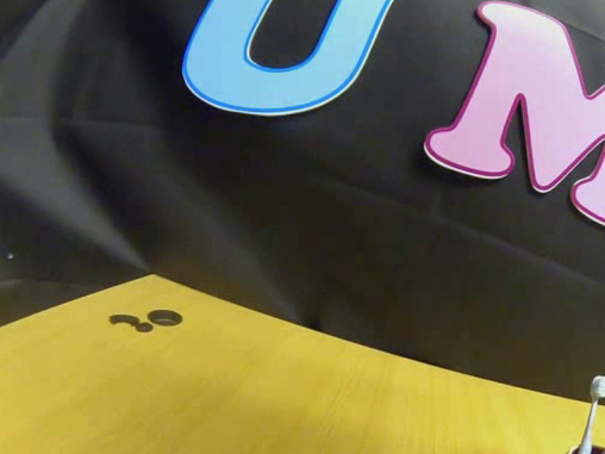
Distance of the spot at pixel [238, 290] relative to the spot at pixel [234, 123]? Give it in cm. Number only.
29.7
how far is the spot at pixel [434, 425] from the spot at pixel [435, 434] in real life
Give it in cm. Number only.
1.9
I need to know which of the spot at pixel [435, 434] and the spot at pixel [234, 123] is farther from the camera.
spot at pixel [234, 123]
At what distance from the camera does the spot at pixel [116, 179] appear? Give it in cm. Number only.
60.8
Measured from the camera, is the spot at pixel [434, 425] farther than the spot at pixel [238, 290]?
no
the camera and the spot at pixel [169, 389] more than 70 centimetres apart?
no
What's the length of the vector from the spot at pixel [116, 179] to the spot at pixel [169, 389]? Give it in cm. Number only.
41.7
